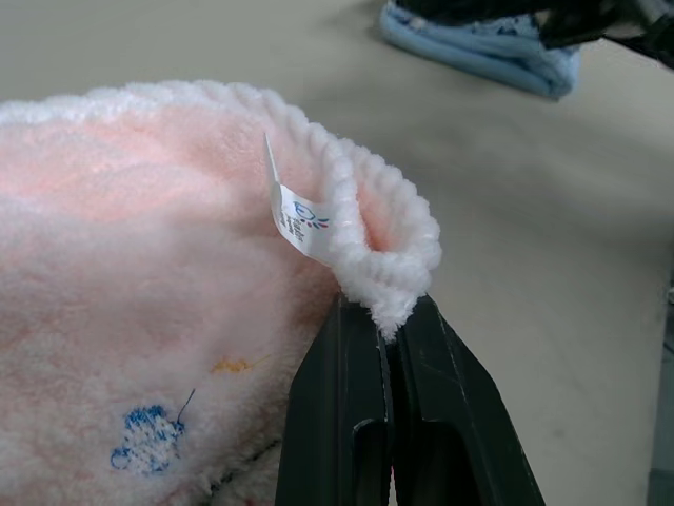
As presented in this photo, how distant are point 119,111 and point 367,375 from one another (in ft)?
0.330

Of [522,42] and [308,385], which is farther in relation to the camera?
[522,42]

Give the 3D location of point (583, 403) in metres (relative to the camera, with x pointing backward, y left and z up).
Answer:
(-0.155, -0.093, -0.056)

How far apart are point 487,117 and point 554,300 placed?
16.2 cm

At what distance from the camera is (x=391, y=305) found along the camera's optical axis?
7.2 centimetres

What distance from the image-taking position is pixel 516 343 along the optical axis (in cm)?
16.8

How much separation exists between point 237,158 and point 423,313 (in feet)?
0.239

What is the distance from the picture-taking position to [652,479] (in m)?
0.140

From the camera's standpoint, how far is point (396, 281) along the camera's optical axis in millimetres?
73

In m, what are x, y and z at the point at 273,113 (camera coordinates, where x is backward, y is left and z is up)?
(-0.117, 0.018, 0.040)

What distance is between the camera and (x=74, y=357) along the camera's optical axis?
0.288ft

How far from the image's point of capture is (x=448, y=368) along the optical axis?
2.60 inches

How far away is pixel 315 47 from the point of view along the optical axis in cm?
31.9

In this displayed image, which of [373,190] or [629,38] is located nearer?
[373,190]

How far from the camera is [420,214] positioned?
0.090 metres

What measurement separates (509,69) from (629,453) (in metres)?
0.295

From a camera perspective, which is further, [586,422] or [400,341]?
[586,422]
